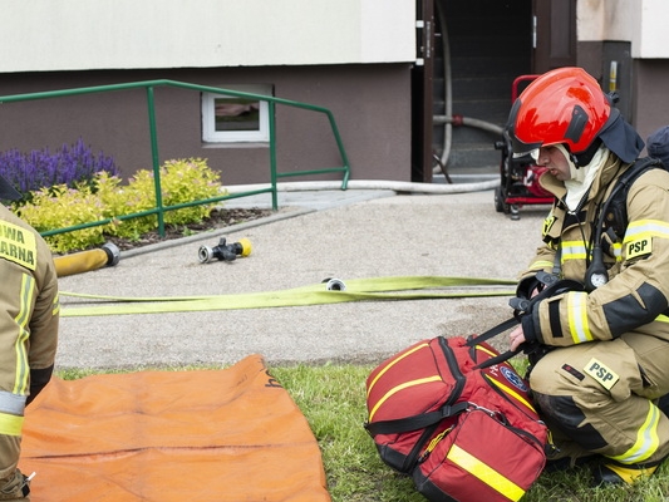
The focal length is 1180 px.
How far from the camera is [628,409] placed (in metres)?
4.36

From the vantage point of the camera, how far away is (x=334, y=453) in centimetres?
483

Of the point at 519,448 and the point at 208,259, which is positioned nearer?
the point at 519,448

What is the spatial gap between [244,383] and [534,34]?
859 cm

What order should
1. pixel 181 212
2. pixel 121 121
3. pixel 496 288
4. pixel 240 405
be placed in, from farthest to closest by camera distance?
pixel 121 121 > pixel 181 212 > pixel 496 288 > pixel 240 405

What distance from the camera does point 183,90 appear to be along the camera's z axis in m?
12.1

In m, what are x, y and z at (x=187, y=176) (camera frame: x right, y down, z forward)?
(-1.23, -0.62, 9.87)

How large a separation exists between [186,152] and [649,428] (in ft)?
28.2

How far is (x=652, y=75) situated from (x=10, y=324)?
1030 centimetres

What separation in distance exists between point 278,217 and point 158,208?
4.69 ft

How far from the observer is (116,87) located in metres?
9.01

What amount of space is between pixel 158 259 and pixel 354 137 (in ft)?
13.8

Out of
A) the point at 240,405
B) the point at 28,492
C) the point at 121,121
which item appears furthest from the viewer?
the point at 121,121

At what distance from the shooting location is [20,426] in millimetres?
3630

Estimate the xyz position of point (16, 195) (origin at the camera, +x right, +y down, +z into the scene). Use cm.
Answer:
(-109, -19, 404)

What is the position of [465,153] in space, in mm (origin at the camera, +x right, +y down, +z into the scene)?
(1664, -1242, 15275)

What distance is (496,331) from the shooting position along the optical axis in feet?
14.6

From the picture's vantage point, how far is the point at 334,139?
12.6m

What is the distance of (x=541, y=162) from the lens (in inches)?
177

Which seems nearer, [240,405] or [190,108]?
[240,405]

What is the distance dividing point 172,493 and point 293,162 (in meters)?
8.35

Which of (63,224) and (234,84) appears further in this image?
(234,84)

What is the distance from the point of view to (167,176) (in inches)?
386
